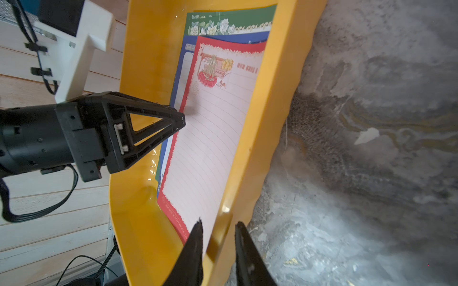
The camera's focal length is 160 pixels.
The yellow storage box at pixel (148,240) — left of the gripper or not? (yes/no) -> Yes
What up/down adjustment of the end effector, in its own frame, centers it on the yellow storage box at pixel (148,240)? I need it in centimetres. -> Move the gripper 13.6 centimetres down.
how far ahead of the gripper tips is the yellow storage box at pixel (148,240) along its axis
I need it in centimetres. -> Around 8.3 centimetres to go.
